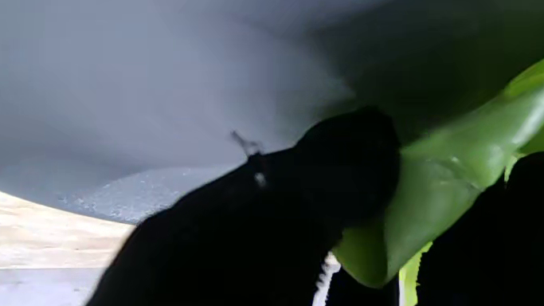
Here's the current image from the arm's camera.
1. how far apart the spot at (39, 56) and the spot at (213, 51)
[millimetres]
30
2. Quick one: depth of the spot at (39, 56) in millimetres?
81
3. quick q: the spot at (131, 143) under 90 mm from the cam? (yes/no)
no
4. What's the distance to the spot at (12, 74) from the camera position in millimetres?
85
